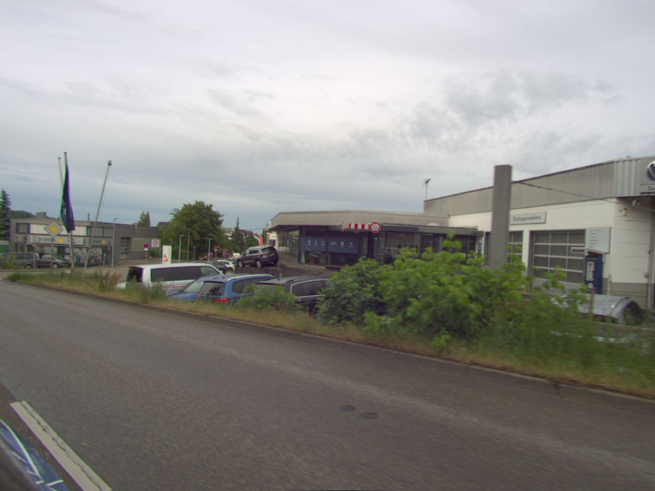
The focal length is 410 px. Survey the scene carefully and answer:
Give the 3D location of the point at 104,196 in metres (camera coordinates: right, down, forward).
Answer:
(-13.16, -2.81, 24.80)

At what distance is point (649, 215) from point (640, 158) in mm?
2471

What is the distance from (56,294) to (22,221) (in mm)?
56228

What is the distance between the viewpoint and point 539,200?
19.2 meters

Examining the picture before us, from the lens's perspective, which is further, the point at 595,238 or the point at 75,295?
the point at 595,238

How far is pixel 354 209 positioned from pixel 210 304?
17.2 metres

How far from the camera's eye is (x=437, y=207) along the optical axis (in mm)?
29837

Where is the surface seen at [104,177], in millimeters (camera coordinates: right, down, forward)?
(-13054, -3895, 24607)

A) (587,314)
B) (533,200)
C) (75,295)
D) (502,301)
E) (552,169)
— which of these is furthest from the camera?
(533,200)

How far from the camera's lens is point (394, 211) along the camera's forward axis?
89.9ft

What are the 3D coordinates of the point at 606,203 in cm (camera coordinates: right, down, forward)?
(1093, -162, 1552)

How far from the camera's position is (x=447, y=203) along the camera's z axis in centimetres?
2849

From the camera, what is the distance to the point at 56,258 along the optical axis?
5443cm

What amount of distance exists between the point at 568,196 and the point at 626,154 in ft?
9.78

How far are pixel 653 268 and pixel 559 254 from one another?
354cm

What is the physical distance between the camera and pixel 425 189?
3229cm

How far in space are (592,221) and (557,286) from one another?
42.3ft

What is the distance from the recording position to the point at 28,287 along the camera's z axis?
1818cm

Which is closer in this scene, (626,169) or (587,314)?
(587,314)

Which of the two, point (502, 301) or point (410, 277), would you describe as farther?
point (410, 277)

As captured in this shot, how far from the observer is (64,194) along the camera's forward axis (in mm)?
22756

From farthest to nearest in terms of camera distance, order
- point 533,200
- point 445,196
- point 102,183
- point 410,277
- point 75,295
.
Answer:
point 445,196 → point 102,183 → point 533,200 → point 75,295 → point 410,277

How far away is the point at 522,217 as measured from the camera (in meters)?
20.4
